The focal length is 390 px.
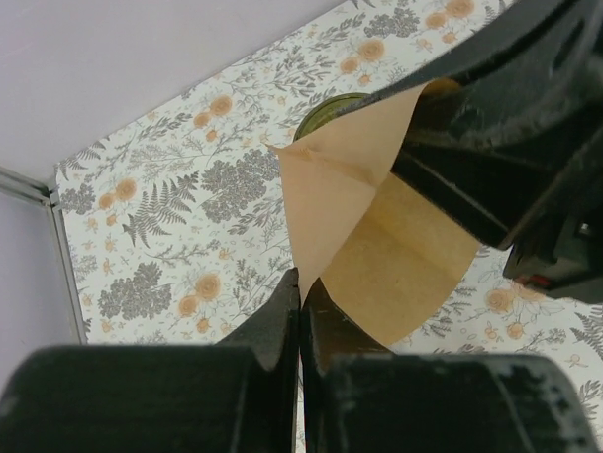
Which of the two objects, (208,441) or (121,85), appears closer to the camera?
(208,441)

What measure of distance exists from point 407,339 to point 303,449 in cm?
43.5

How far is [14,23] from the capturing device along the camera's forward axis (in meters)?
0.488

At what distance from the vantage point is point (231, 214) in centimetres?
59.5

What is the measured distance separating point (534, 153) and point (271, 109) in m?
0.580

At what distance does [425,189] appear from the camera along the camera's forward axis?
0.139m

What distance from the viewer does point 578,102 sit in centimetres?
6.8

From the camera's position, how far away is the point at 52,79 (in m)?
0.572

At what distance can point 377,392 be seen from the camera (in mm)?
31

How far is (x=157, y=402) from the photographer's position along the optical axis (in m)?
0.031

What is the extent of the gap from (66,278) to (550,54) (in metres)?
0.749

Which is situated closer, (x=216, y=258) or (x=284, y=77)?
(x=216, y=258)

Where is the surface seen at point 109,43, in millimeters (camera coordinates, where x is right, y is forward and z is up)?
(-277, 558, 264)

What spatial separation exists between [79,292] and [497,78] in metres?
0.691

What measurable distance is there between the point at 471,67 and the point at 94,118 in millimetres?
704

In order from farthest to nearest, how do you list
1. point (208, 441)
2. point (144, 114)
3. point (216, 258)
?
point (144, 114) → point (216, 258) → point (208, 441)

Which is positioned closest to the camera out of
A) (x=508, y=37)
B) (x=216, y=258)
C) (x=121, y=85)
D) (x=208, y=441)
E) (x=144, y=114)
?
(x=208, y=441)

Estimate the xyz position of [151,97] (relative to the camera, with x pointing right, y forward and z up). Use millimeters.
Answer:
(-259, 673, 223)

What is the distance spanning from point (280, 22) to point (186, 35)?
6.18 inches

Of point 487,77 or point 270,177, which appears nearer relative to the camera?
point 487,77

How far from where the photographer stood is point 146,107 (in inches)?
26.99

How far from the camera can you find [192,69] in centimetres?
65.7

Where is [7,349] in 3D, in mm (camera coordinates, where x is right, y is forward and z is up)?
(-415, 546, -173)
